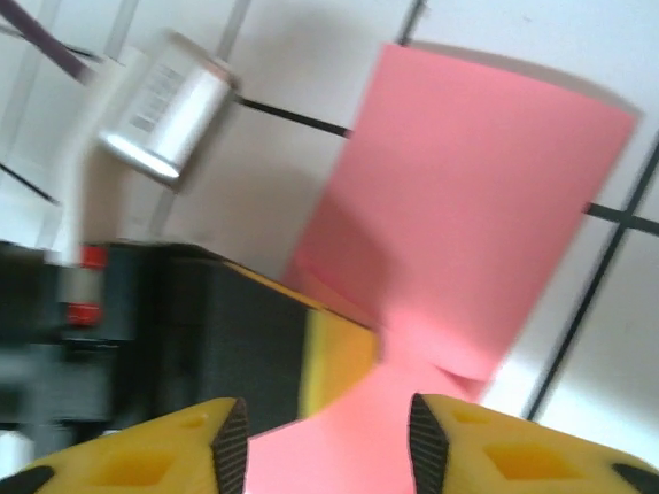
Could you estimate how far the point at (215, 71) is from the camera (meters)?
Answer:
Close to 0.136 meters.
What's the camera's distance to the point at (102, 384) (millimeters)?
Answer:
It's about 113 millimeters away.
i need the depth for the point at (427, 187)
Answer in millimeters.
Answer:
Depth: 174 millimeters.
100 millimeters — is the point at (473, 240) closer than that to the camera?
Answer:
No
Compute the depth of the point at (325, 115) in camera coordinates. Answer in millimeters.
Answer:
201 millimeters from the camera.
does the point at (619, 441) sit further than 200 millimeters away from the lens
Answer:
No
